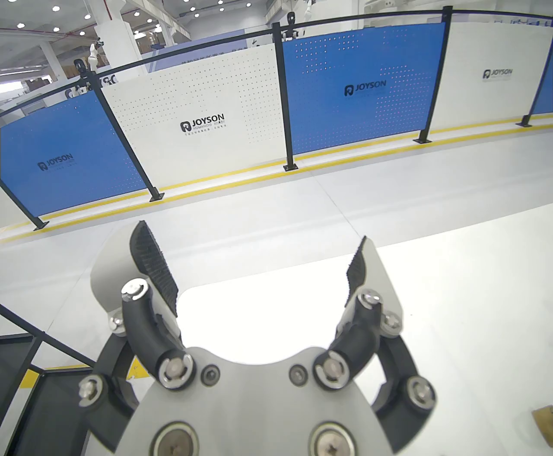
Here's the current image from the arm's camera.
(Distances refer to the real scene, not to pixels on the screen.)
[request] What's the straight distance from pixel (x=354, y=138) over to pixel (x=231, y=139)?
[reply] 1.24 m
[request] Check the photo: how much farther is pixel (x=52, y=213) than pixel (x=433, y=289)?
[reply] 1.87 m
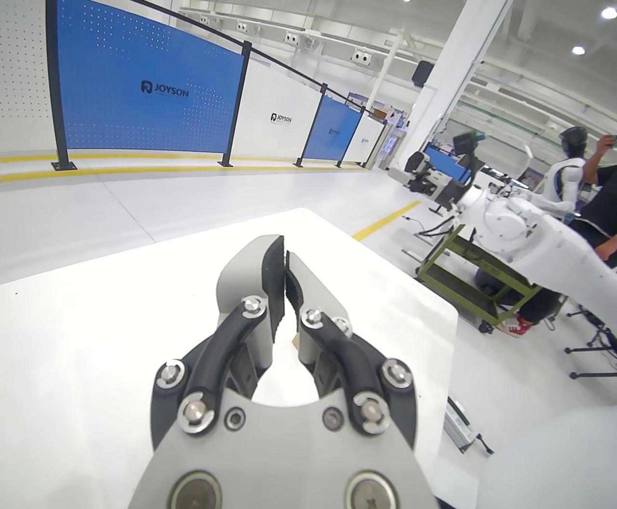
[request] What's the straight distance from pixel (x=75, y=386) over to pixel (x=456, y=366)?
[reply] 1.76 m
[request] Check the photo: how much farther is pixel (x=102, y=120) than pixel (x=75, y=386)?
[reply] 1.33 m
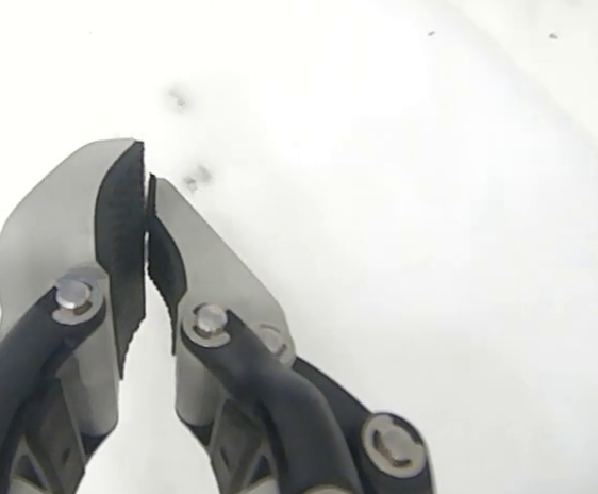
[request] What's the straight distance from pixel (x=336, y=22) over to pixel (x=427, y=56)?
[reply] 0.03 m
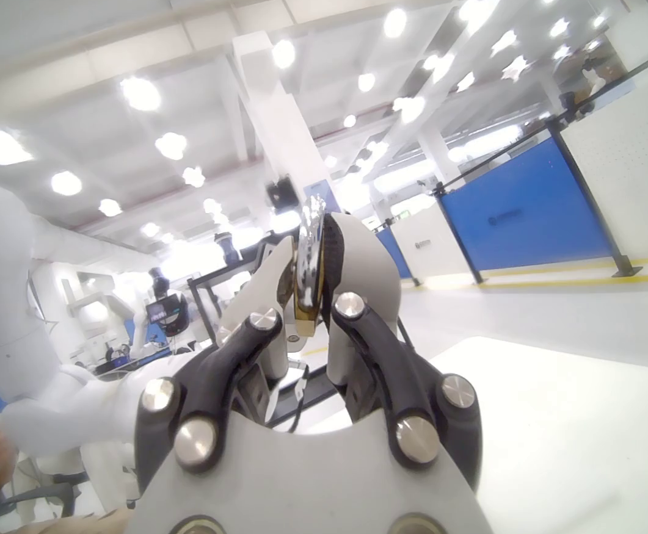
[request] What's the straight distance from pixel (x=636, y=189) over to pixel (x=606, y=397)?
[reply] 2.11 m
